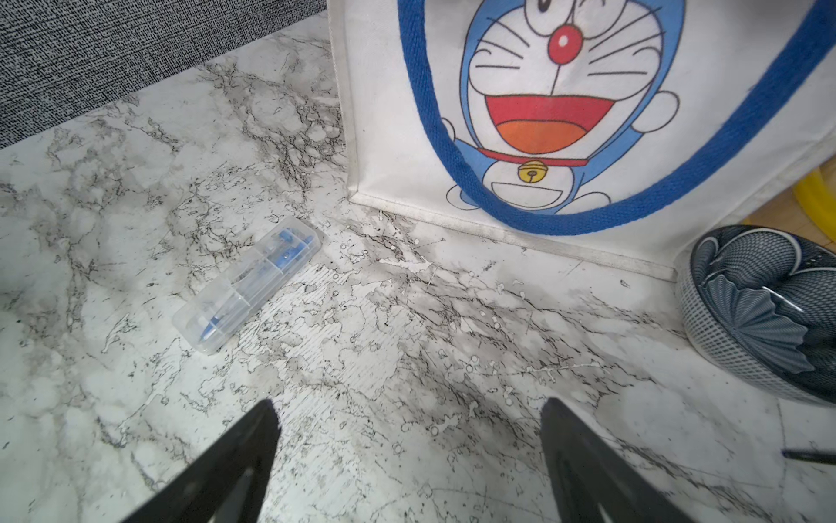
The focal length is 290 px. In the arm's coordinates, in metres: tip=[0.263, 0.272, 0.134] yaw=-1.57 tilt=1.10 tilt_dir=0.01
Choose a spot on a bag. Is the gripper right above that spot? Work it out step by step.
Bag: pixel (588, 129)
Spot straight below the gripper: (413, 454)
Error right in the image ≈ 0.112 m
Error up in the image ≈ 0.153 m
Image right, in the arm's axes = (cos(yaw), sin(yaw)) = (cos(-1.57), sin(-1.57)) = (0.001, -1.000)
Image up, in the arm's axes = (-sin(yaw), cos(yaw)) = (1.000, 0.001)
Move = error right × image right + error up × image up = 0.112 × (0.001, -1.000) + 0.153 × (1.000, 0.001) = (0.153, -0.112) m
New position = tip + move = (0.263, 0.272) + (0.153, -0.112) = (0.416, 0.160) m
Distance to move = √(0.153² + (-0.112)²) = 0.190 m
Lined up (within 0.02 m)? 0.190 ≥ 0.02, so no
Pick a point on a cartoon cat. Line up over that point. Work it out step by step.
Cartoon cat: pixel (567, 64)
Spot straight below the gripper: (413, 454)
Error right in the image ≈ 0.088 m
Error up in the image ≈ 0.160 m
Image right, in the arm's axes = (cos(yaw), sin(yaw)) = (cos(-1.57), sin(-1.57)) = (0.001, -1.000)
Image up, in the arm's axes = (-sin(yaw), cos(yaw)) = (1.000, 0.001)
Move = error right × image right + error up × image up = 0.088 × (0.001, -1.000) + 0.160 × (1.000, 0.001) = (0.160, -0.088) m
New position = tip + move = (0.263, 0.272) + (0.160, -0.088) = (0.423, 0.184) m
Distance to move = √(0.160² + (-0.088)²) = 0.183 m
Already lined up (within 0.02 m)? 0.183 ≥ 0.02, so no
